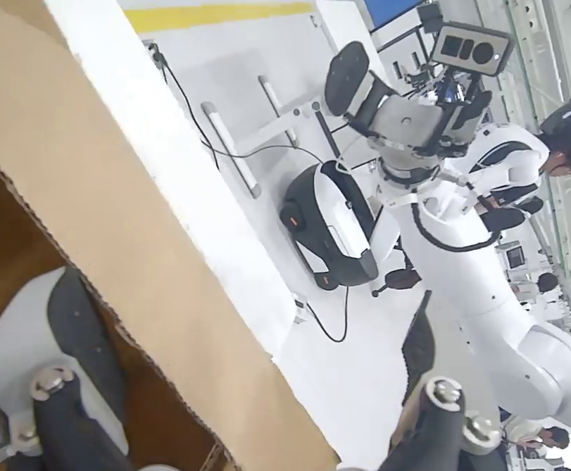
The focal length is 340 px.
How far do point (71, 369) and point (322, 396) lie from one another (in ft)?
6.215

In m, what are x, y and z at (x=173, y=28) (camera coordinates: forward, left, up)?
(1.641, 0.533, 0.982)

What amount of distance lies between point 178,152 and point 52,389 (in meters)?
0.427

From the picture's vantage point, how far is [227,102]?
181.9 cm

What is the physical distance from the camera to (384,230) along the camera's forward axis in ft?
6.158

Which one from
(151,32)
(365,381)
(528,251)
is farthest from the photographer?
(528,251)

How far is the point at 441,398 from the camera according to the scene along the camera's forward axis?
82 mm

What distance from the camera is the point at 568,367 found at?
379 millimetres

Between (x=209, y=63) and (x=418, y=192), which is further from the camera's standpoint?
(x=209, y=63)

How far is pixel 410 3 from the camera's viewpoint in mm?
5376

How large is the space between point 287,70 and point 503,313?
2584mm

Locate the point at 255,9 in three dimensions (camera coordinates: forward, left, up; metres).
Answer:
(2.516, 0.216, 1.597)

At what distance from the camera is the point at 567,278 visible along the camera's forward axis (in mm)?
5357

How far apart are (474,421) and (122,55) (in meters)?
0.496

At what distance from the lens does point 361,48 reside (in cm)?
30.2

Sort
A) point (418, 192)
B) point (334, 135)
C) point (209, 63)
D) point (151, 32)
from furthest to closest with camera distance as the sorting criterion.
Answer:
point (334, 135)
point (209, 63)
point (151, 32)
point (418, 192)

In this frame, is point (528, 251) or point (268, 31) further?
point (528, 251)

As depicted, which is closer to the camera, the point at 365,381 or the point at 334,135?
the point at 365,381

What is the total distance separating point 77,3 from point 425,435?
1.666 ft

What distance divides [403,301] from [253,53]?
8.617 ft

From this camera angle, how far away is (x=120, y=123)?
38.2 centimetres

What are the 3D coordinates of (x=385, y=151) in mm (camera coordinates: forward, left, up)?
(362, -100, 85)

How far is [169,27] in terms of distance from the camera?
5.304 feet
